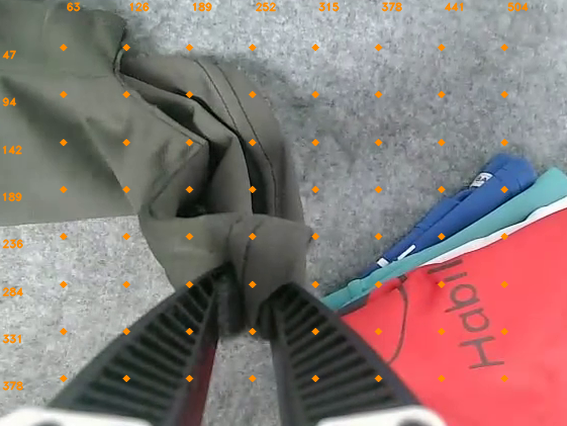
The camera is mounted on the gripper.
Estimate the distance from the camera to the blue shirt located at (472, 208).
26.2 centimetres.
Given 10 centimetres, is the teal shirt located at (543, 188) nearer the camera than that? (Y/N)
N.
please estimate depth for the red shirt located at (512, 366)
23.0 centimetres.
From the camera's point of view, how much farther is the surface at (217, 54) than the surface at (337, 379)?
15.3 centimetres.
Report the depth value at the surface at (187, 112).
21.9 centimetres.
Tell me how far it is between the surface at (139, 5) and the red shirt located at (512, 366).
26.0 centimetres.
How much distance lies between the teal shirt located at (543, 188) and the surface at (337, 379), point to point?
21.8 centimetres.
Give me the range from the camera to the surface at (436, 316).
22.8 centimetres.
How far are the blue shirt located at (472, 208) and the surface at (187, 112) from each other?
16.4 centimetres.
